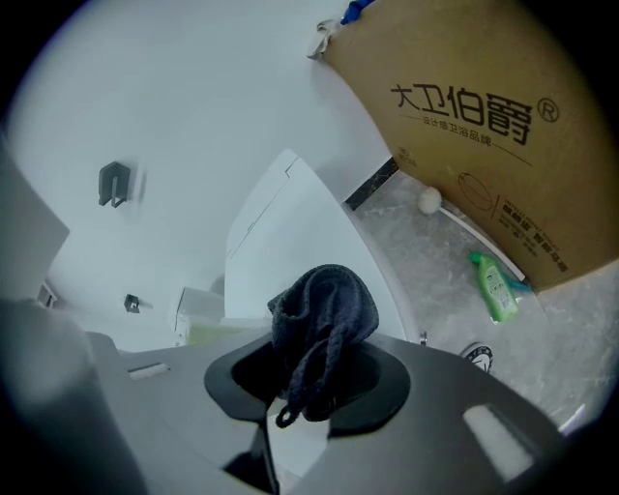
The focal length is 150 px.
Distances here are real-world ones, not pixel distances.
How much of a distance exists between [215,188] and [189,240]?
34.6 cm

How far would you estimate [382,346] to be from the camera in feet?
0.22

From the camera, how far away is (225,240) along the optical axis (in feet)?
2.34

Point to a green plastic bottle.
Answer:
[495, 286]

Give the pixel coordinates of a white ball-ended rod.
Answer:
[428, 200]

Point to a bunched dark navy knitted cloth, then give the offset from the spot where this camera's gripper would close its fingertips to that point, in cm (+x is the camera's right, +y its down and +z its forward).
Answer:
(324, 317), offset (1.6, -1.3, -2.3)

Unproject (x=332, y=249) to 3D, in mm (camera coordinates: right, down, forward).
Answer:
(24, -2, 160)

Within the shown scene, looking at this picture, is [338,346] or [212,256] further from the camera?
[212,256]

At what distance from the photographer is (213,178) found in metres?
0.48

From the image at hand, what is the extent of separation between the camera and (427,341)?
0.37 meters

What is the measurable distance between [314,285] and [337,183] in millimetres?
672

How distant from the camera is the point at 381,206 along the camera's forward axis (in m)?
0.67

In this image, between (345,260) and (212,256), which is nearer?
(345,260)

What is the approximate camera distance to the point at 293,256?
20.8cm

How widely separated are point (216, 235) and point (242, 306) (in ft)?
1.83

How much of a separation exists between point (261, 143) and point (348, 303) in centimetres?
59.8

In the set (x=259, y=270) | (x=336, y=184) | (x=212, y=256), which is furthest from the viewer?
(x=212, y=256)

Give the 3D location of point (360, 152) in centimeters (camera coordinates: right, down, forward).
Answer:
(22.4, -44.6, 55.9)

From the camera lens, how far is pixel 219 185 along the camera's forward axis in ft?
1.68

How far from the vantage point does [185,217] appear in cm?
55.0
